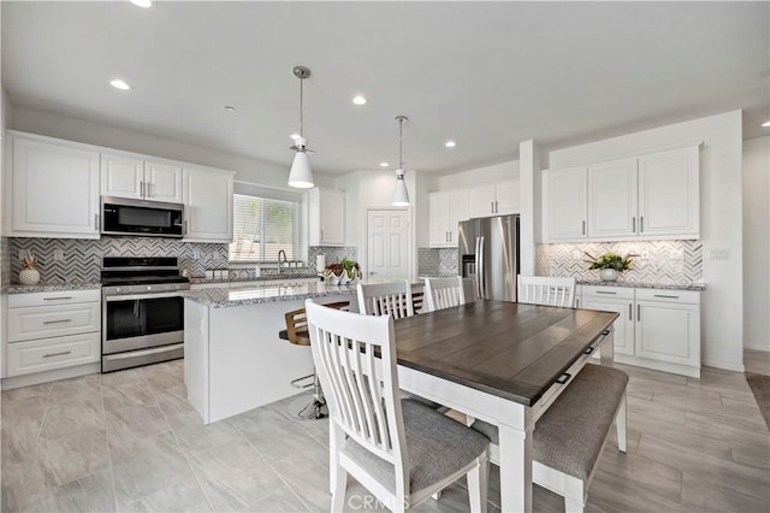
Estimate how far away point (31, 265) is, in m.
3.111
